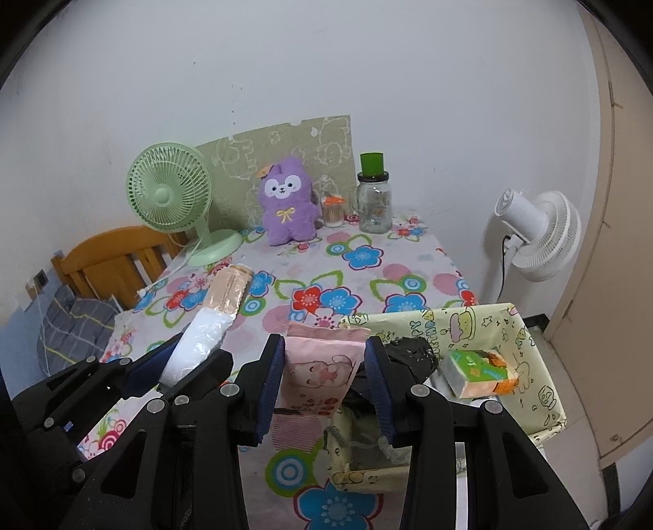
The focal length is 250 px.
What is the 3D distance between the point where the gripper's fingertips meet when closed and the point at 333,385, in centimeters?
2.2

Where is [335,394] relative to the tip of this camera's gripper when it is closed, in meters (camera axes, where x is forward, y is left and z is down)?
(0.006, -0.005, 0.030)

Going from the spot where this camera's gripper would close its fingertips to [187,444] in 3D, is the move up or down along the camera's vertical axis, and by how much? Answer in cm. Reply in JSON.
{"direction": "down", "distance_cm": 2.1}

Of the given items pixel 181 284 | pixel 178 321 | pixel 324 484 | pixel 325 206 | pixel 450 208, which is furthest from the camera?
pixel 450 208

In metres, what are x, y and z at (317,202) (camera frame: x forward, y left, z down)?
(0.670, 0.019, -0.211)

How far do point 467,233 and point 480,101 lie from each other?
0.436 metres

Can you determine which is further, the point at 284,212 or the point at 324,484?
the point at 284,212

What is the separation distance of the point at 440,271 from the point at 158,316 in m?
0.569

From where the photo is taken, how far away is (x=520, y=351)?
0.614 ft

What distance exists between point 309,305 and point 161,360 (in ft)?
1.001

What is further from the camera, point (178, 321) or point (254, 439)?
point (178, 321)

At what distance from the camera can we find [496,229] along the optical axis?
28.00 inches

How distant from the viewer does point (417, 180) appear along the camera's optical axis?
641 mm

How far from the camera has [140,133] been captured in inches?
20.40

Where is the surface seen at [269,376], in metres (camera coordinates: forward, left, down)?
(0.088, 0.021, 0.036)

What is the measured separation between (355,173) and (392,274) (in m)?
0.341

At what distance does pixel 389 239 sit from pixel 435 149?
0.315m

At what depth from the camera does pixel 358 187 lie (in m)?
0.545

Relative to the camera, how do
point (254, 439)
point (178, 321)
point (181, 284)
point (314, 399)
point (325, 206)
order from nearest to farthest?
point (254, 439) → point (314, 399) → point (178, 321) → point (181, 284) → point (325, 206)

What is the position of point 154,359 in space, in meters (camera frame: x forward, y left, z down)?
(0.111, 0.094, 0.044)

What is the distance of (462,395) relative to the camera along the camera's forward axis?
0.600ft

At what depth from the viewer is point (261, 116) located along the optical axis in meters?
0.541

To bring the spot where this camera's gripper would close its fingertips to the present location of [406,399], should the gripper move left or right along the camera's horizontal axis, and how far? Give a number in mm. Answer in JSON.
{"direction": "right", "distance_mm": 26}

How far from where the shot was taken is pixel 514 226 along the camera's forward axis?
1.779 feet

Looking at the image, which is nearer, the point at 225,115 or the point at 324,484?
the point at 324,484

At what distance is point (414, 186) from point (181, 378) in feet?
2.327

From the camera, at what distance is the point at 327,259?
519 mm
